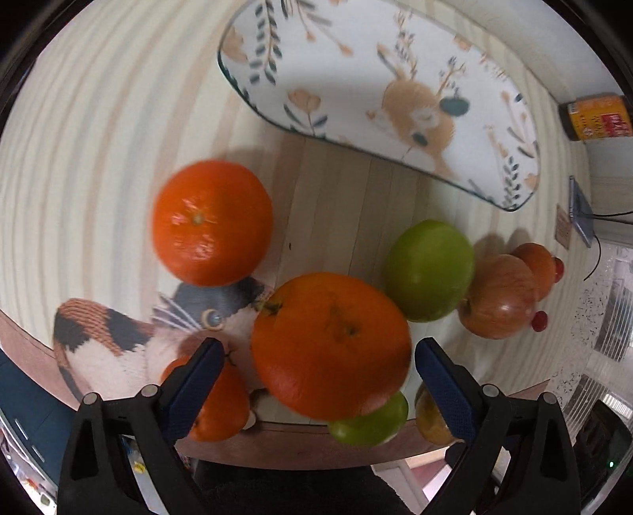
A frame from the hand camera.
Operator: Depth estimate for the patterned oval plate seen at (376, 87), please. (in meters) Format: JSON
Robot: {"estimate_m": 0.129}
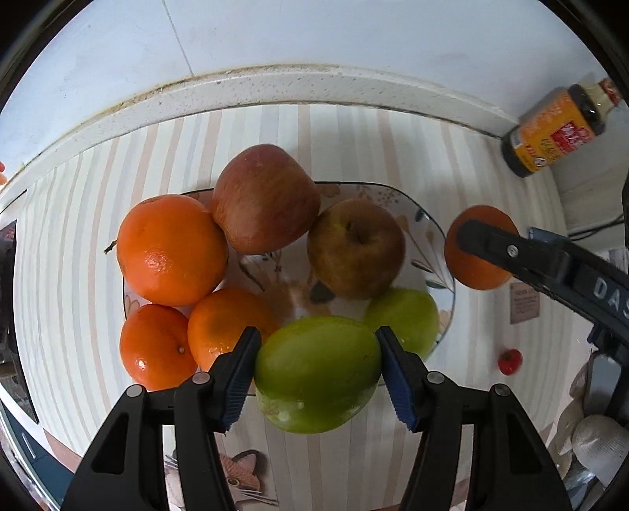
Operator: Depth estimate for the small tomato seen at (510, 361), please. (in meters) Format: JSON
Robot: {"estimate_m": 0.184}
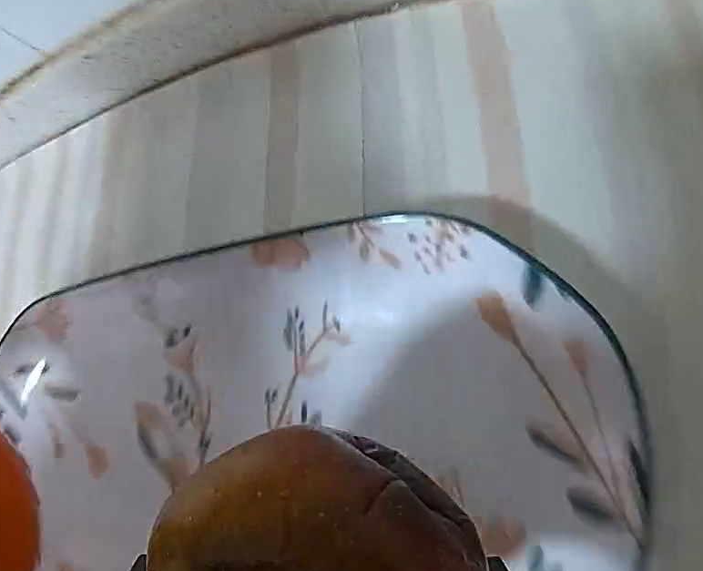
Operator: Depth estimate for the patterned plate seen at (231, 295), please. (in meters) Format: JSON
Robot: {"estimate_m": 0.188}
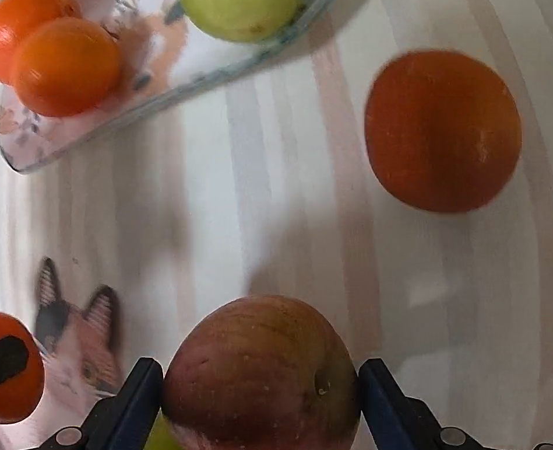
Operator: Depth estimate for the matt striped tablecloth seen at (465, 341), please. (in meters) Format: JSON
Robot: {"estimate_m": 0.124}
